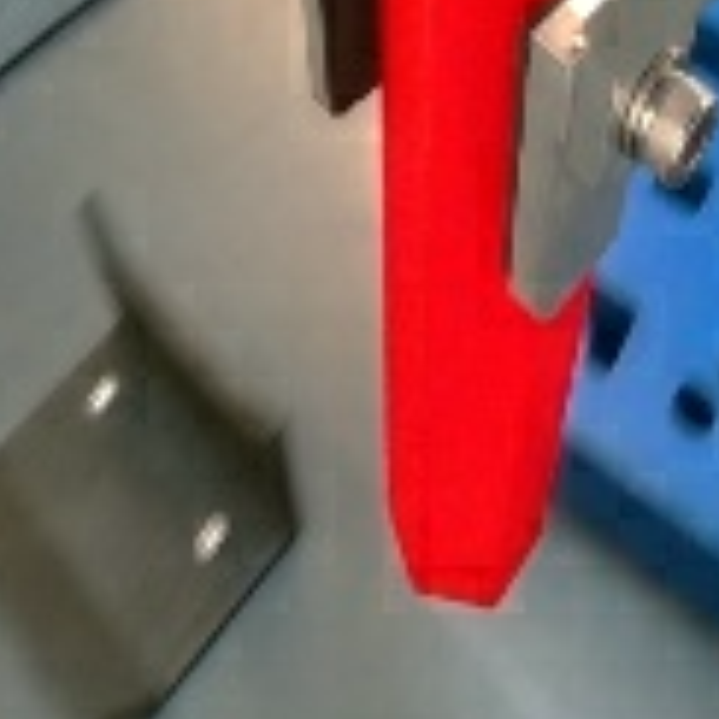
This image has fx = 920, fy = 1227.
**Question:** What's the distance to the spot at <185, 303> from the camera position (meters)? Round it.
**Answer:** 0.46 meters

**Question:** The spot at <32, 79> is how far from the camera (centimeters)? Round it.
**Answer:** 52 centimeters

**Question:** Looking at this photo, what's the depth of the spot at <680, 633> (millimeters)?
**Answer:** 384 millimeters

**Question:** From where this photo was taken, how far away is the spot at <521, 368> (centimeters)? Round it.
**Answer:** 17 centimeters

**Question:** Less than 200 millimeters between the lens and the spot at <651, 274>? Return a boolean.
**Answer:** false

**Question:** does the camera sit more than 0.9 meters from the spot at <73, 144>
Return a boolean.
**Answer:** false

